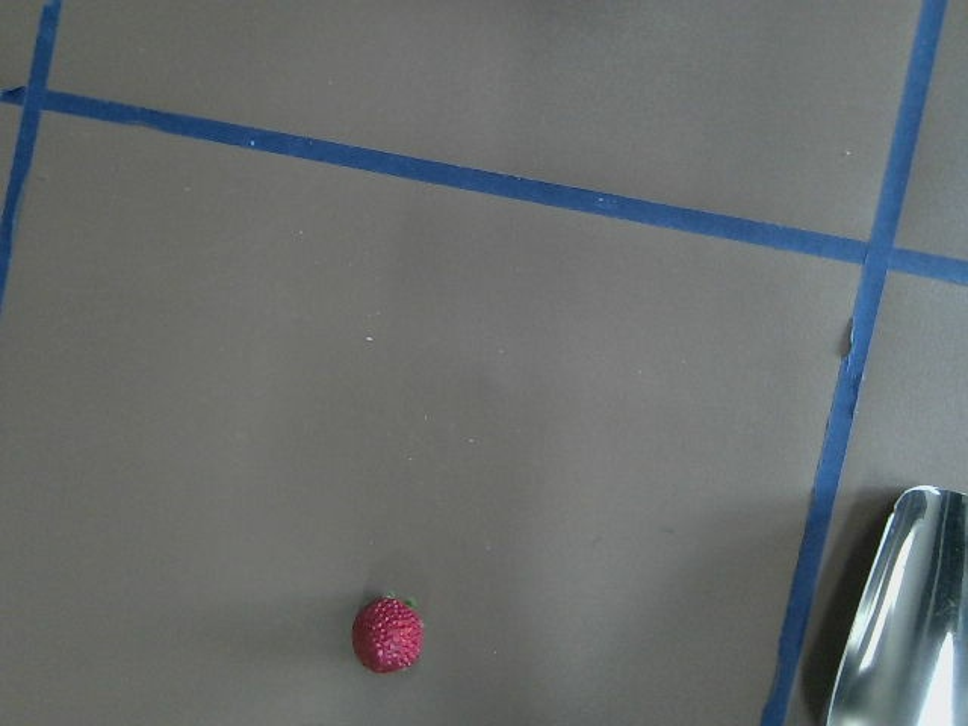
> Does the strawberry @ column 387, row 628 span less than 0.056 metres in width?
yes
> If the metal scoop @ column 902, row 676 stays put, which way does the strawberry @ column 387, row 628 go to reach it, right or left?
right
